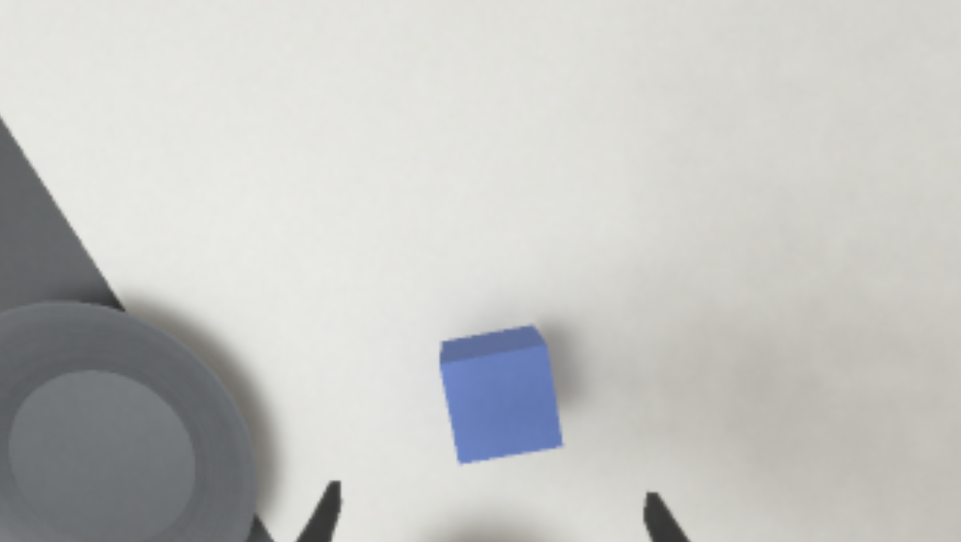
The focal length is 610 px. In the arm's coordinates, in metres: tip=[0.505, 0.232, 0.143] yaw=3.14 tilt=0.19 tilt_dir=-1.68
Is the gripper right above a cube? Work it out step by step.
Cube: pixel (499, 394)
Where the gripper would land: (479, 405)
Gap right in the image ~ 0.009 m
Gap up in the image ~ 0.005 m
Image right, in the arm's axes = (cos(yaw), sin(yaw)) = (cos(3.14), sin(3.14)) = (-1.000, 0.002)
Image up, in the arm's axes = (-sin(yaw), cos(yaw)) = (-0.002, -1.000)
Move = gap right * image right + gap up * image up = 0.009 * (-1.000, 0.002) + 0.005 * (-0.002, -1.000) = (-0.009, -0.005) m
New position = tip + move = (0.505, 0.232) + (-0.009, -0.005) = (0.496, 0.227) m
Distance to move = sqrt((-0.009)**2 + (-0.005)**2) = 0.010 m
Lined up (within 0.02 m)? 0.010 < 0.02, so yes
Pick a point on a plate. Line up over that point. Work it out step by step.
Plate: pixel (85, 464)
Where the gripper would land: (479, 405)
Gap right in the image ~ -0.206 m
Gap up in the image ~ -0.052 m
Image right, in the arm's axes = (cos(yaw), sin(yaw)) = (cos(3.14), sin(3.14)) = (-1.000, 0.002)
Image up, in the arm's axes = (-sin(yaw), cos(yaw)) = (-0.002, -1.000)
Move = gap right * image right + gap up * image up = -0.206 * (-1.000, 0.002) + (-0.052) * (-0.002, -1.000) = (0.206, 0.052) m
New position = tip + move = (0.505, 0.232) + (0.206, 0.052) = (0.711, 0.284) m
Distance to move = sqrt(0.206**2 + 0.052**2) = 0.212 m
Lined up to begin with (within 0.02 m)? 0.212 >= 0.02, so no
